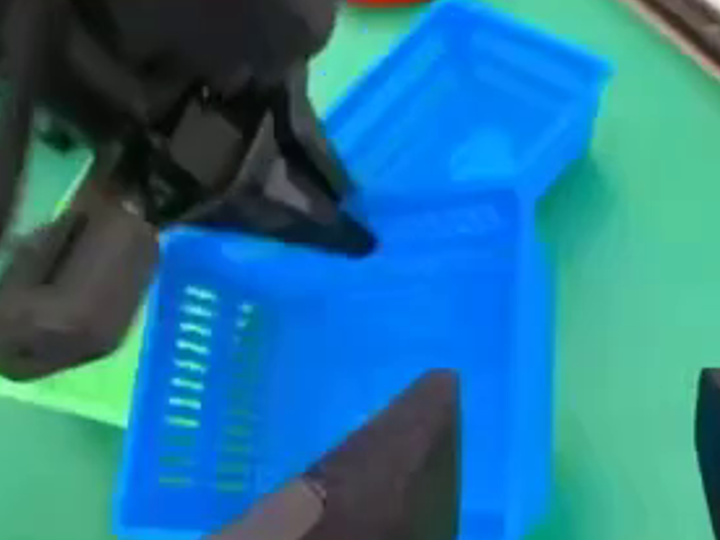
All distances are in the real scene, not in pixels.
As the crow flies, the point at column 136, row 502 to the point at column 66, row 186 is 0.278 meters.
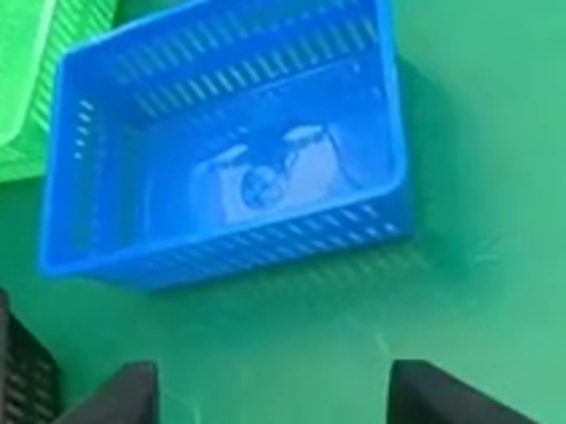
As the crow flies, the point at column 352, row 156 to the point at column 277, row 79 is 0.057 meters.
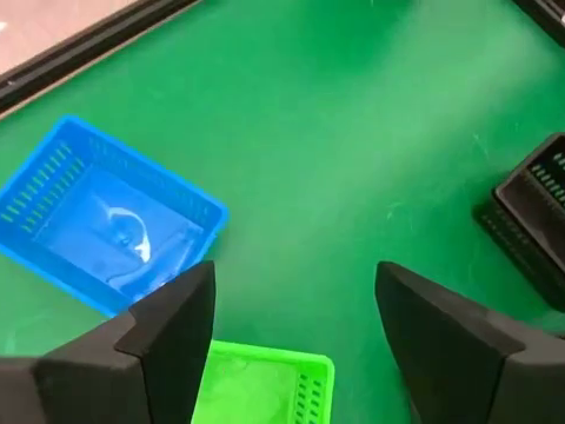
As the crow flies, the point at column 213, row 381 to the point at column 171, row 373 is 0.267 meters.
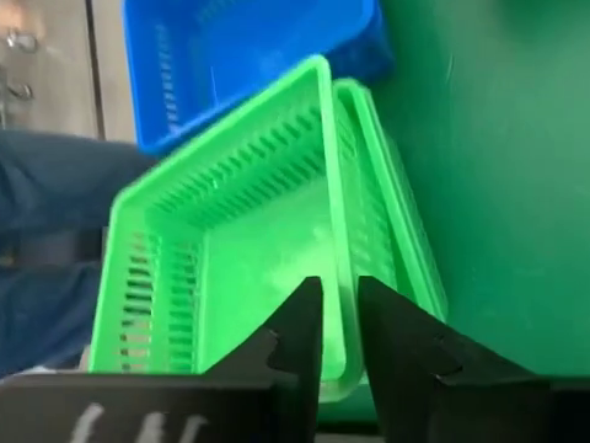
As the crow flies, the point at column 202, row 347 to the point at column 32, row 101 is 3.178 meters.
